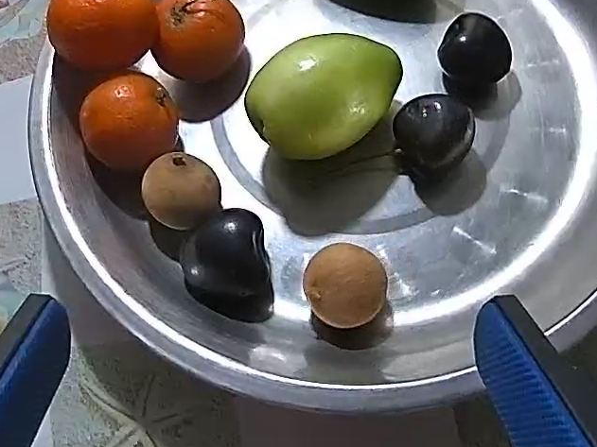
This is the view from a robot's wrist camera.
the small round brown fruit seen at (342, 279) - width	2.4 centimeters.
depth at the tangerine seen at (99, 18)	18.7 centimeters.
